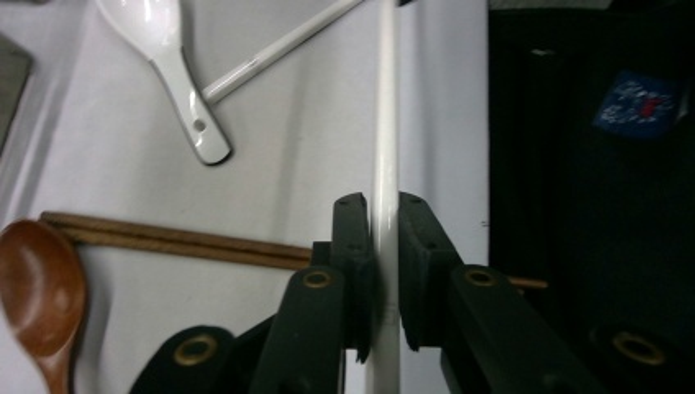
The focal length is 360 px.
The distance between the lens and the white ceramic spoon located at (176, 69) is 189 mm.
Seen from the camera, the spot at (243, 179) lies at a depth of 186 mm.
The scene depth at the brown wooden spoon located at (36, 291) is 157 mm.
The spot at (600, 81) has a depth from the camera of 231 mm.
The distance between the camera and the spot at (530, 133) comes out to 230 mm.
